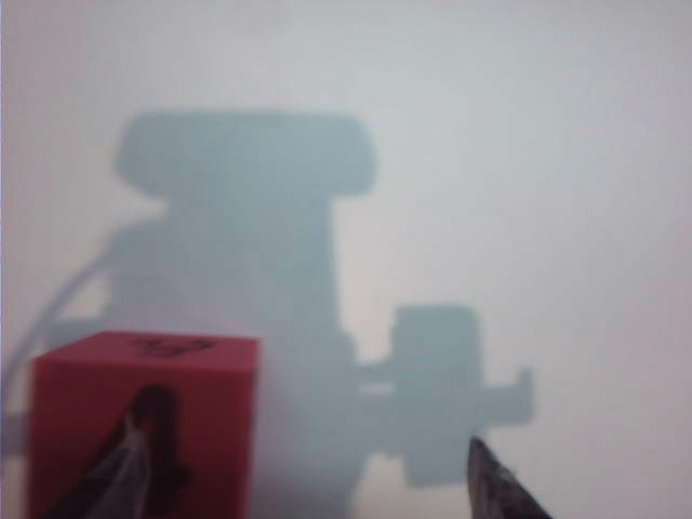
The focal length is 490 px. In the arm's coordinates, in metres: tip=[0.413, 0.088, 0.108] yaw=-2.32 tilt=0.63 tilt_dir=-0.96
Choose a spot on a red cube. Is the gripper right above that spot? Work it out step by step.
Red cube: at (184, 386)
Spot straight below the gripper: (295, 377)
Gap right in the image: about -0.028 m
Gap up in the image: about 0.007 m
Image right, in the arm's axes = (cos(yaw), sin(yaw)) = (cos(-2.32), sin(-2.32)) = (-0.681, -0.732)
Image up, in the arm's axes = (-sin(yaw), cos(yaw)) = (0.732, -0.681)
Move = gap right * image right + gap up * image up = -0.028 * (-0.681, -0.732) + 0.007 * (0.732, -0.681) = (0.024, 0.016) m
New position = tip + move = (0.413, 0.088) + (0.024, 0.016) = (0.437, 0.104) m
Distance to move = sqrt(0.024^2 + 0.016^2) = 0.029 m
Lined up (within 0.02 m)? 0.029 >= 0.02, so no
